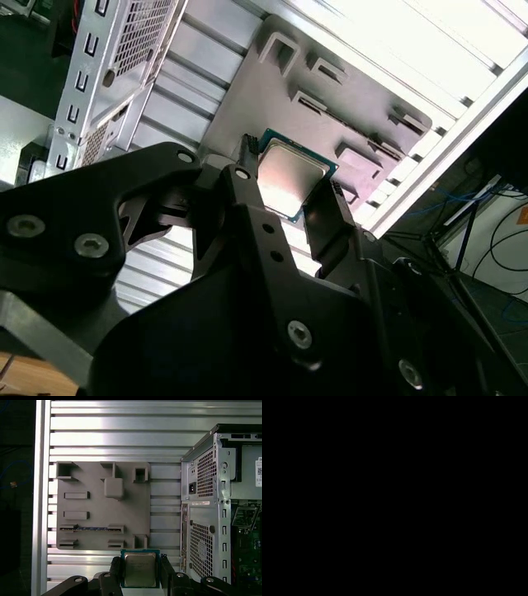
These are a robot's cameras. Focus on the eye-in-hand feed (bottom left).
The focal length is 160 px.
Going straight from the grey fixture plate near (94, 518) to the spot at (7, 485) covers 1243 mm.
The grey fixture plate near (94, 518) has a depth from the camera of 378 mm.
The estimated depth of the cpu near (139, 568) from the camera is 150 mm.
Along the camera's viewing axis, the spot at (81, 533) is 378 mm out.
